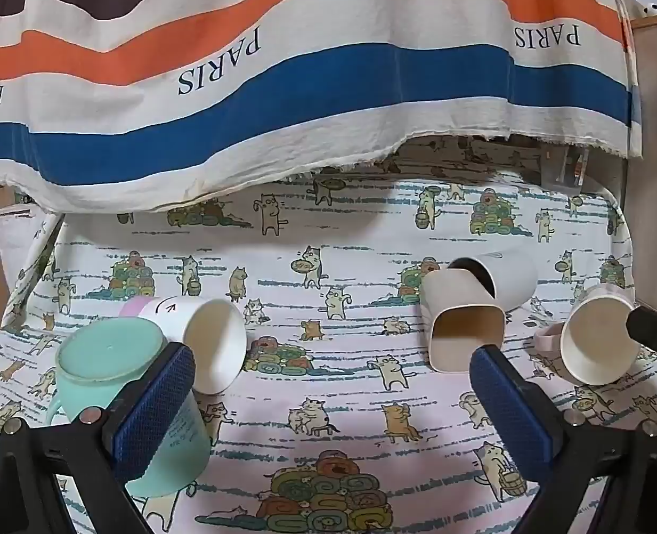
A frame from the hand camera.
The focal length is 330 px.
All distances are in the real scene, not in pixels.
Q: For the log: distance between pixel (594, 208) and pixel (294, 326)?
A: 0.52 m
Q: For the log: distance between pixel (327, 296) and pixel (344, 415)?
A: 0.19 m
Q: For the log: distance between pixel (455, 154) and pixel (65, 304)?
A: 0.69 m
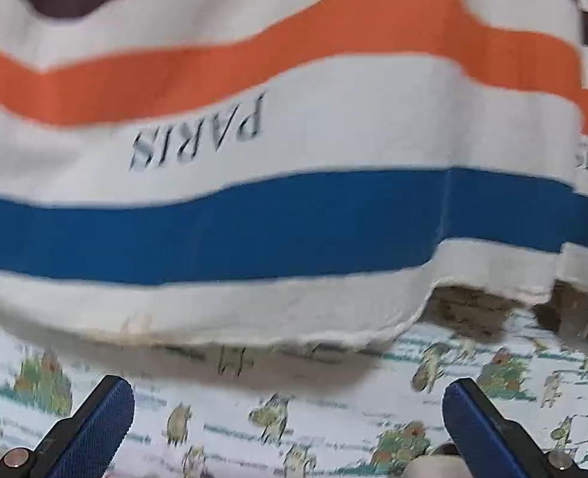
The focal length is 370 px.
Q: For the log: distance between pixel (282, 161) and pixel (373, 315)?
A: 0.11 m
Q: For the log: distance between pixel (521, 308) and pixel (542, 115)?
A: 0.31 m
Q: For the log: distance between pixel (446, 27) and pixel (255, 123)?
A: 0.16 m
